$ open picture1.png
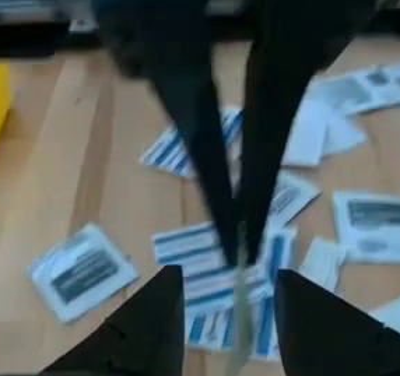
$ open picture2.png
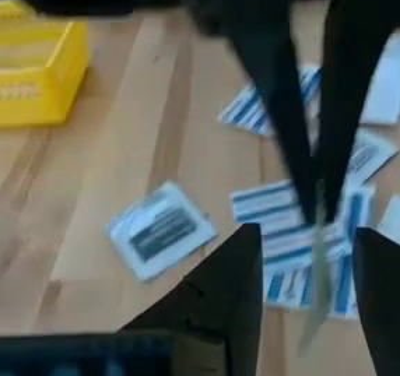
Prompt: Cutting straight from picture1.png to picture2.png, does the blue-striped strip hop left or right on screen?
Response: right

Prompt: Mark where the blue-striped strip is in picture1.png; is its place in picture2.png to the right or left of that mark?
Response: right

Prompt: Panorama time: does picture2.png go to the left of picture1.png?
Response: yes

